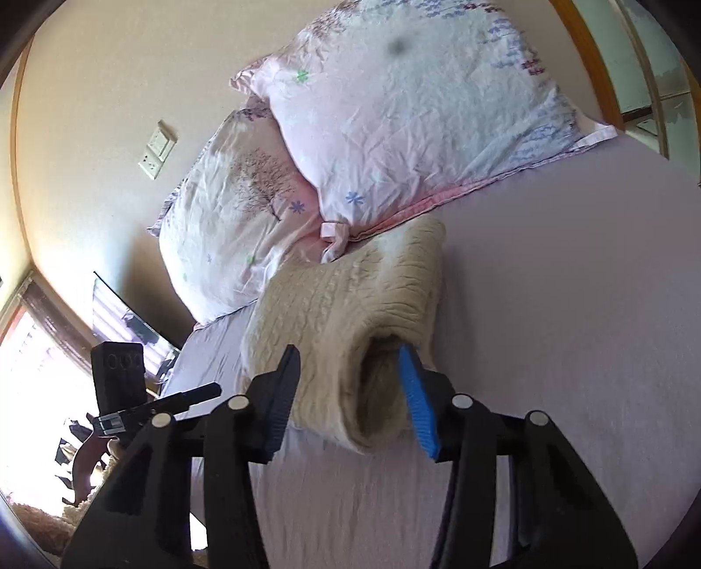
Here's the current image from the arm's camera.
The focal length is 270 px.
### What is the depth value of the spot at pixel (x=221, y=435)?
~6.3 centimetres

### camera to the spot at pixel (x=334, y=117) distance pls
~30.4 centimetres

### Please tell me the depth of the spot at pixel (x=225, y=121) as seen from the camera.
~40.1 centimetres

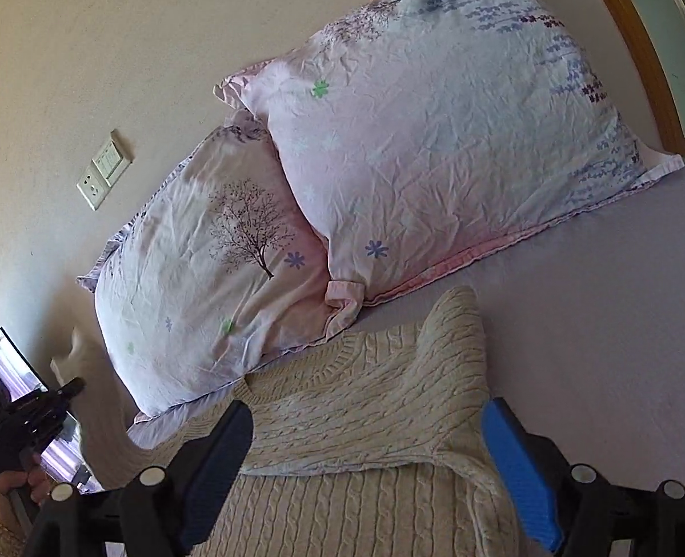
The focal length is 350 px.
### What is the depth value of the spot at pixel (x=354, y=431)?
~27.3 centimetres

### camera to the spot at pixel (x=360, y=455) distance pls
~24.6 centimetres

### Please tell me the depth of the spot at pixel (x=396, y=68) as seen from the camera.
~32.5 centimetres

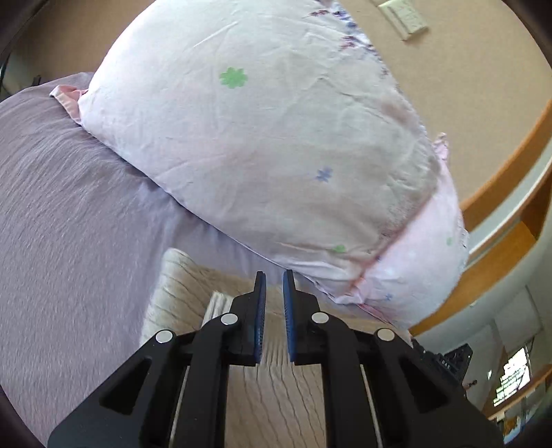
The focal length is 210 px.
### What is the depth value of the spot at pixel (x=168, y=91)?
~16.1 centimetres

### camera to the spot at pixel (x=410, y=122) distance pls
~24.8 centimetres

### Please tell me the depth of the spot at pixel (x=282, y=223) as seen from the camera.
~25.8 centimetres

